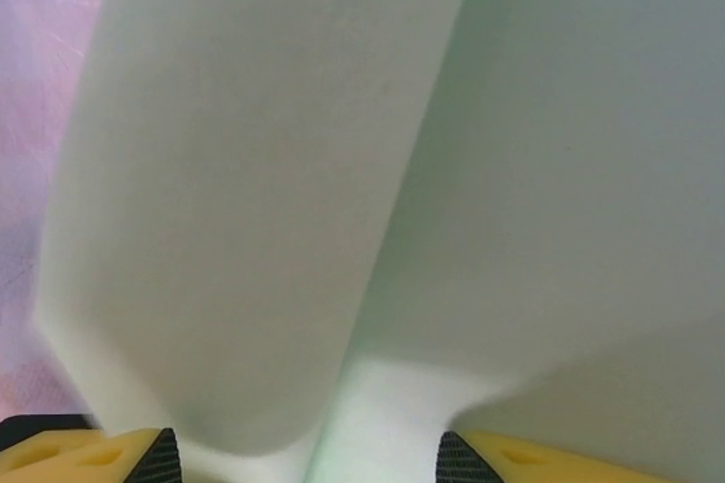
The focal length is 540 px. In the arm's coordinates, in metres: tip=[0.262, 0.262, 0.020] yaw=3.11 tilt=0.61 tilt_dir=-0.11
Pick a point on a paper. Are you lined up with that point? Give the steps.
Paper: at (285, 195)
Where the gripper would land if it went straight down: (351, 412)
Gap right in the image ≈ -0.007 m
Gap up in the image ≈ 0.045 m
Image right, in the arm's axes = (cos(yaw), sin(yaw)) = (cos(3.11), sin(3.11)) = (-1.000, 0.032)
Image up, in the arm's axes = (-sin(yaw), cos(yaw)) = (-0.032, -1.000)
Move = gap right × image right + gap up × image up = -0.007 × (-1.000, 0.032) + 0.045 × (-0.032, -1.000) = (0.006, -0.045) m
New position = tip + move = (0.262, 0.262) + (0.006, -0.045) = (0.268, 0.217) m
Length of the move = √(0.006² + (-0.045)²) = 0.045 m
Lined up (within 0.02 m)? 0.045 ≥ 0.02, so no
